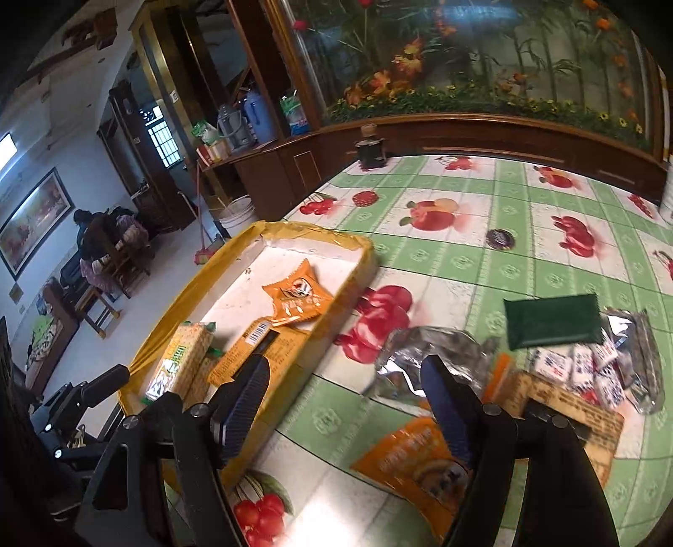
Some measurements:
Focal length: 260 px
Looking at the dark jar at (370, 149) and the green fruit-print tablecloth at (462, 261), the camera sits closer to the green fruit-print tablecloth.
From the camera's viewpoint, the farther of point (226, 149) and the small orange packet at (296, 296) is point (226, 149).
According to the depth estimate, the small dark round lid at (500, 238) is 25.1 cm from the camera.
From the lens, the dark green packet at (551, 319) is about 15.7 cm away.
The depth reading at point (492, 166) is 38.1 cm.
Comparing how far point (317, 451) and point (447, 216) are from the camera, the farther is point (447, 216).
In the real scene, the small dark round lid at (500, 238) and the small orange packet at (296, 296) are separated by 23.3 cm, point to point.
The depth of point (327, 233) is 28.3 cm.
